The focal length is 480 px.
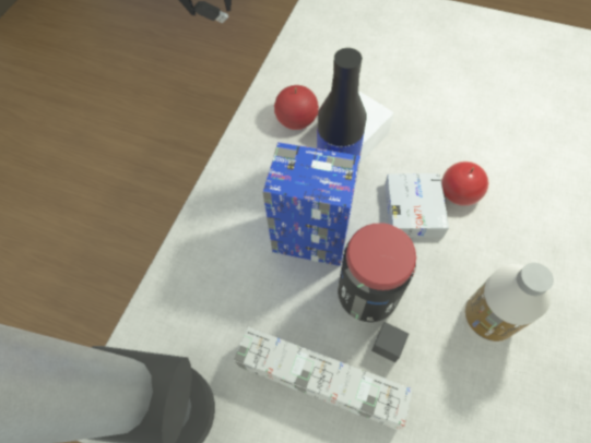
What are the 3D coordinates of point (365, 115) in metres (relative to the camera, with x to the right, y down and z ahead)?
(0.083, -0.127, 0.567)

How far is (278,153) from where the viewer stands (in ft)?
1.720

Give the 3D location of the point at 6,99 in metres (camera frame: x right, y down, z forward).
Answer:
(-1.239, -0.522, 2.008)

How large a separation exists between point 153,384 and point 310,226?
240 mm

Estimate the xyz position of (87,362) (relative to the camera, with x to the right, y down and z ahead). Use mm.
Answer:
(-126, 86, 292)

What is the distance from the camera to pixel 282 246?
619 mm

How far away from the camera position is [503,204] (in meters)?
0.673

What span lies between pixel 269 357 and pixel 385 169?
0.324 meters

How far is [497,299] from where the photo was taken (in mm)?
501

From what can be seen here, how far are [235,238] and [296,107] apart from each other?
0.685 feet

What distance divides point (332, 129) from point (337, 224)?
11.6 cm

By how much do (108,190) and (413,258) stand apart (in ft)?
5.062

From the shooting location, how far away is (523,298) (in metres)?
0.482

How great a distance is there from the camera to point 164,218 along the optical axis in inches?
68.11

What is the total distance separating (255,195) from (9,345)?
1.591 feet

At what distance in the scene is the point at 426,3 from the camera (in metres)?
0.864

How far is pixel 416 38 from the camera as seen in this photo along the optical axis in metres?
0.824

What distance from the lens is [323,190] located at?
0.501 meters
